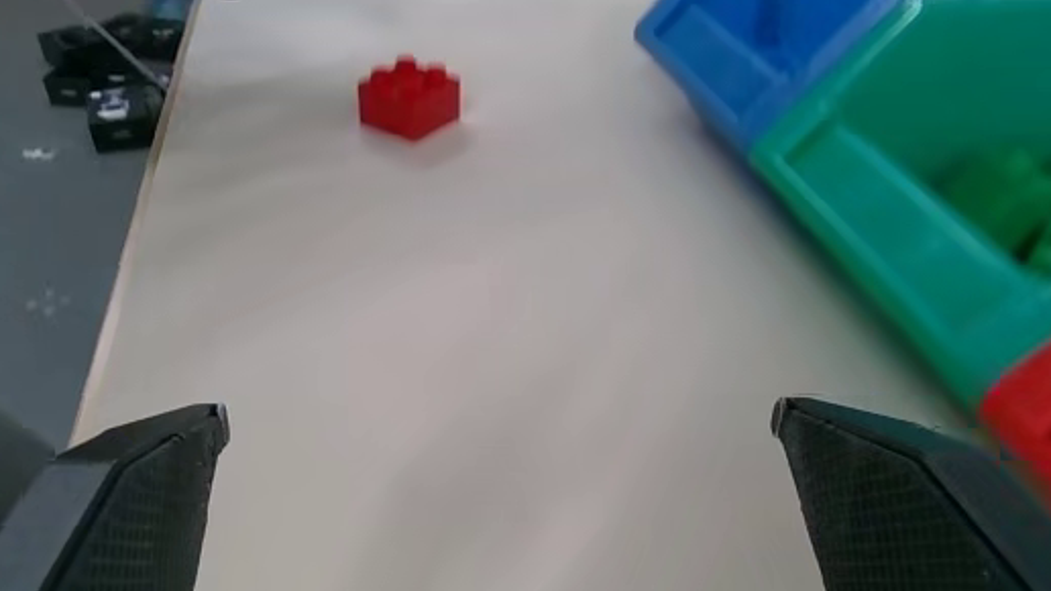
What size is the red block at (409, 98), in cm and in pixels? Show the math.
Real span: about 4.3 cm
Edges: (359, 98), (459, 98)
Apparent span = 459 - 359 = 100 px
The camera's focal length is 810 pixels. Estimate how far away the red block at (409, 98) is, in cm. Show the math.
Distance from the camera = focal length * real span / apparent span = 810 * 4.3 / 100 = 34.8 cm
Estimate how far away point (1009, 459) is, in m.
0.20
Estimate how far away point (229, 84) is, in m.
0.39
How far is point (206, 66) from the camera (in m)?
0.41
